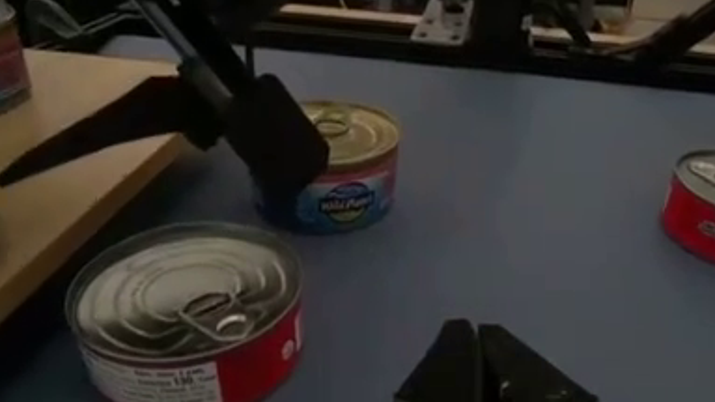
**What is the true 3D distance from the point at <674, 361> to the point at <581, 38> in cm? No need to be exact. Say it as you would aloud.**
forty-two centimetres

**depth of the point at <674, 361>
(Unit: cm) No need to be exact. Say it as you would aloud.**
twenty-four centimetres

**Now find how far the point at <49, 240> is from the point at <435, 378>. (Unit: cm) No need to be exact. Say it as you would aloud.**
twenty-one centimetres

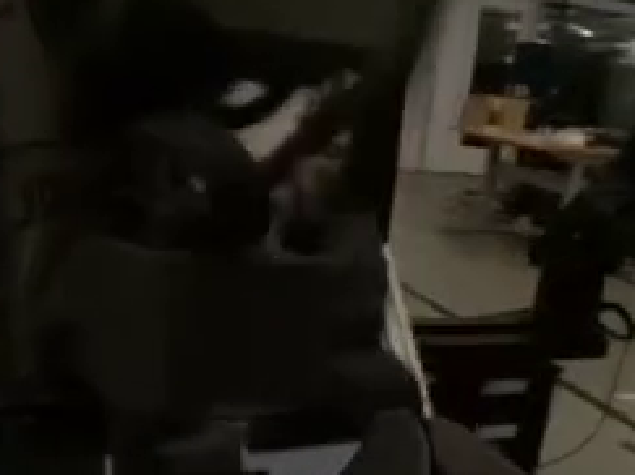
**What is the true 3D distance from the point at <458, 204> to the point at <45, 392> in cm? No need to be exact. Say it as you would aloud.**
four hundred ninety-three centimetres

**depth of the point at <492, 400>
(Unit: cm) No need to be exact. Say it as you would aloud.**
seventy-eight centimetres

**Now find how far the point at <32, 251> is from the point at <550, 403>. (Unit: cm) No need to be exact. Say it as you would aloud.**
sixty-nine centimetres

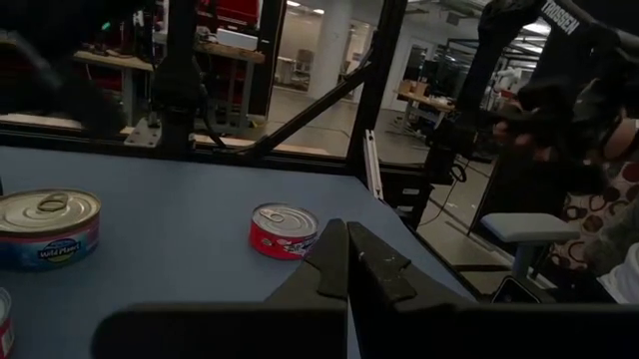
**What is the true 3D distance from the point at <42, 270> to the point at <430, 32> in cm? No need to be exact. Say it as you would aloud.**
five hundred thirty-eight centimetres

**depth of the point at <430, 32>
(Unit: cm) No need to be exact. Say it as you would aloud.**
four hundred seventy-seven centimetres

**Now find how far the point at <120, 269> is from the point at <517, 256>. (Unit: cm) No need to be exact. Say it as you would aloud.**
ninety-one centimetres

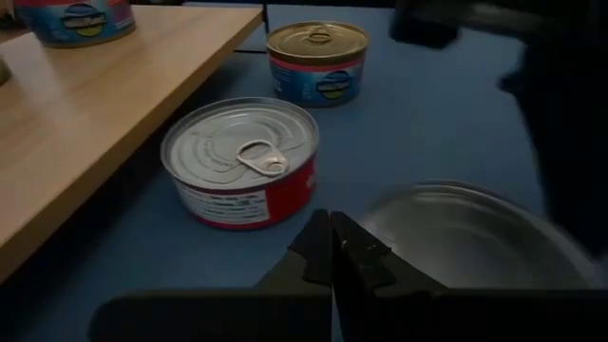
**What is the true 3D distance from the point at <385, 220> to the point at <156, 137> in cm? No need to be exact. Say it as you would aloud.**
seventeen centimetres

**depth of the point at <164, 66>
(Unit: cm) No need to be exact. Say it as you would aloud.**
twenty-one centimetres

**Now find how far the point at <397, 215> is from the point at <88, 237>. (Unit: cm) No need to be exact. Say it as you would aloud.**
sixteen centimetres

